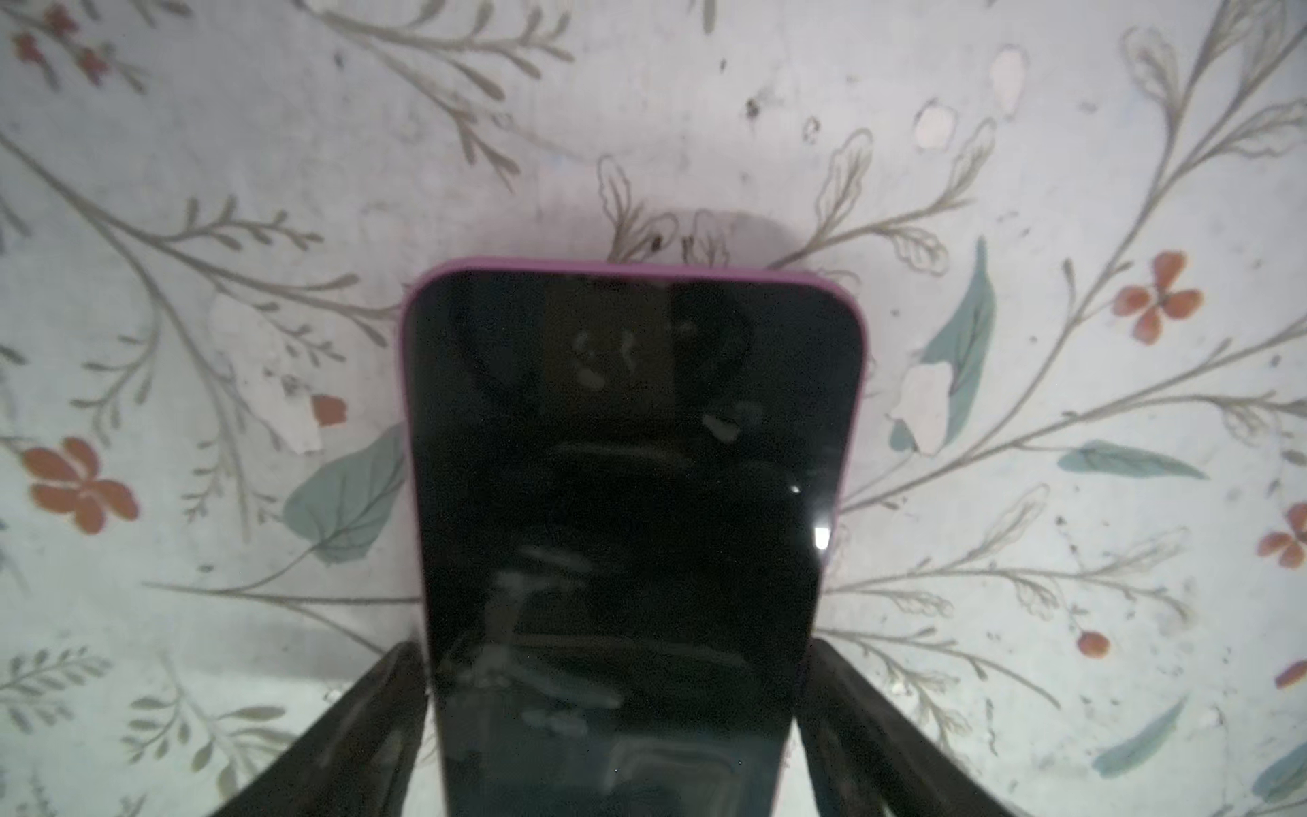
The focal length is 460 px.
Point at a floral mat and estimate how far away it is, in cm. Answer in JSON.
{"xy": [212, 141], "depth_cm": 6.9}
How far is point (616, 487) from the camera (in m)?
0.074
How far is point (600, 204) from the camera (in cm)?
7.2
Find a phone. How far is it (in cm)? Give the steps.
Position in the image: (631, 495)
Edge pixels: (418, 540), (830, 540)
Size in pixels = 830 - 418 = 412 px
Actual size: about 6.9 cm
Depth = focal length * actual size / size in pixels = 460 * 6.9 / 412 = 7.7 cm
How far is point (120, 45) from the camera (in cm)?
6.5
